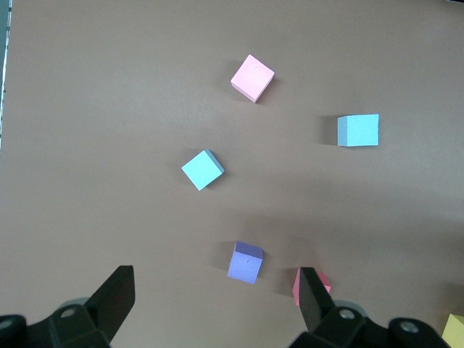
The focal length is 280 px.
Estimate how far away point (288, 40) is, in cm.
58.5
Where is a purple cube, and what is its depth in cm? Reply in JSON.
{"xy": [247, 257], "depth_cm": 59.0}
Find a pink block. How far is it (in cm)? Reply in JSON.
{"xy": [254, 76], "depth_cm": 54.1}
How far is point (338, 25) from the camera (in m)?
0.575
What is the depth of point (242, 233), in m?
0.645
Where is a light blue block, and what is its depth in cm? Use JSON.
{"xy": [204, 168], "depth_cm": 57.0}
